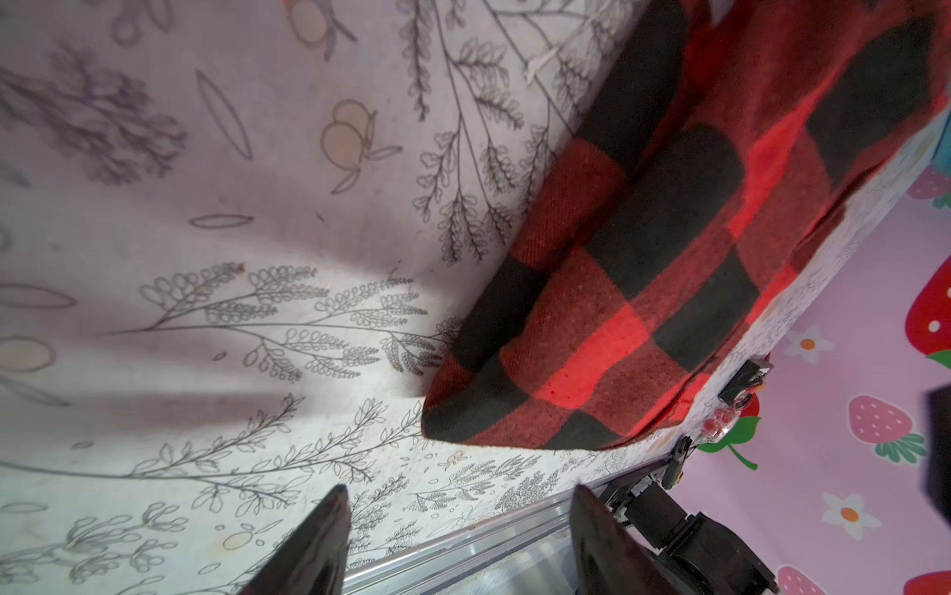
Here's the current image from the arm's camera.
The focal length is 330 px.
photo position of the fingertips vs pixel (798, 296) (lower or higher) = lower
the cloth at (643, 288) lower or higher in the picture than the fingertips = higher
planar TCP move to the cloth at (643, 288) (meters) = right: 0.05, then up: 0.05
